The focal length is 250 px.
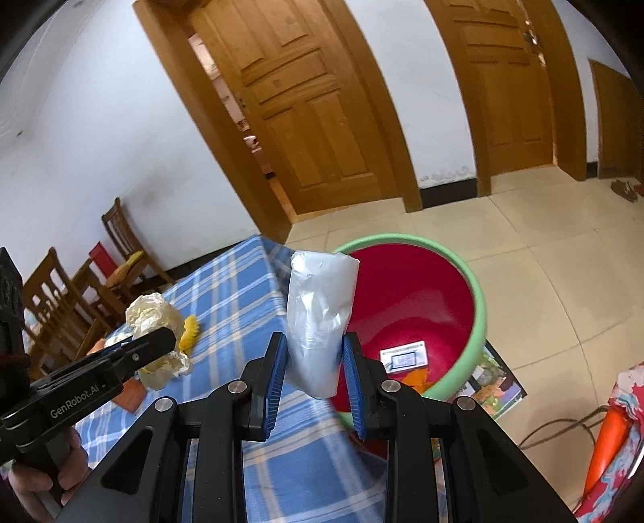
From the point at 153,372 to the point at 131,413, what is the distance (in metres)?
0.23

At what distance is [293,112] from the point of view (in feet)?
4.14

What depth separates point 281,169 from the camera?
1.60 meters

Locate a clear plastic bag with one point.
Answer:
[320, 318]

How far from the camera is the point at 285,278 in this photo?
500 mm

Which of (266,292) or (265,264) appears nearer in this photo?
(266,292)

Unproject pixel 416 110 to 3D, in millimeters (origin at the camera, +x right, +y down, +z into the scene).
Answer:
(472, -779, 913)

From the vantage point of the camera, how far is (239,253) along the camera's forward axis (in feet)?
1.51

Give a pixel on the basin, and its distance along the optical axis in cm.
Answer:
[481,305], 19.4 cm

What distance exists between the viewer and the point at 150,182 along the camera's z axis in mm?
1345

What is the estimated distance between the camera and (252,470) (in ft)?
0.51

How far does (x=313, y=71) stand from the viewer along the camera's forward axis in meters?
1.03

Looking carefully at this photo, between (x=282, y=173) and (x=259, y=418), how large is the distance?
5.708ft

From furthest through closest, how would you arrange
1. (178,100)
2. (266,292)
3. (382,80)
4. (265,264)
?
(178,100) → (382,80) → (265,264) → (266,292)

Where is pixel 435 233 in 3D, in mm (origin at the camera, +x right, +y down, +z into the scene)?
(577, -201, 1098)

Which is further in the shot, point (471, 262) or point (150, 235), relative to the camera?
point (150, 235)

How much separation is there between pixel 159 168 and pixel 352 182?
4.177ft

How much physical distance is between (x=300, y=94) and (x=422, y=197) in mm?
919

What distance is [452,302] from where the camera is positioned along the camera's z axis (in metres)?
0.30
